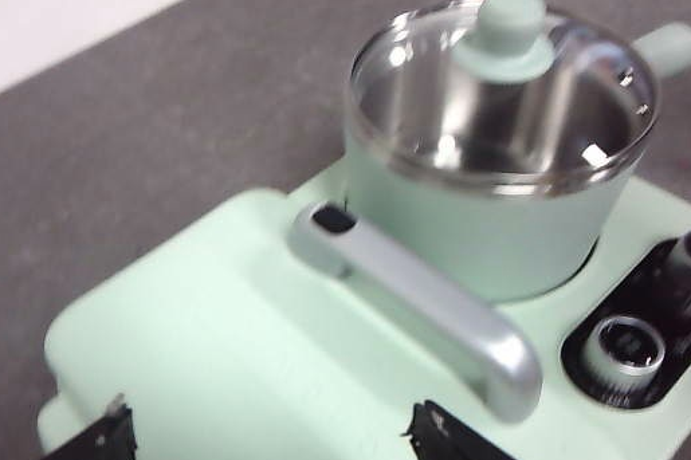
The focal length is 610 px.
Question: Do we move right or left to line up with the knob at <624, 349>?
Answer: right

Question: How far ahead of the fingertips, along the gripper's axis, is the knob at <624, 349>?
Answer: 0.158 m

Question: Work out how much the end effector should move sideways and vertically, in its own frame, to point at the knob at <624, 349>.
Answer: right: 0.166 m, down: 0.064 m

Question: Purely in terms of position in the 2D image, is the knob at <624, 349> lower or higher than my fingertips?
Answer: higher

